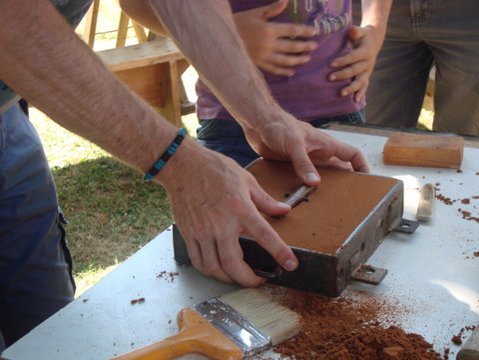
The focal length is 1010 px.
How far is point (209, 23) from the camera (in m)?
1.330
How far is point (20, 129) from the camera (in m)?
1.381
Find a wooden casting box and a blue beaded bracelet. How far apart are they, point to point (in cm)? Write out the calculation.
Wooden casting box: pixel (322, 225), depth ≈ 119.4 cm
Blue beaded bracelet: pixel (166, 155), depth ≈ 118.0 cm
Gap across the image ≈ 20.2 cm
Depth gap = 119.4 - 118.0 = 1.4 cm
Total distance = sqrt(gap across the image^2 + depth gap^2) = sqrt(20.2^2 + 1.4^2) = 20.2 cm
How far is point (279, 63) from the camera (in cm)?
142.8
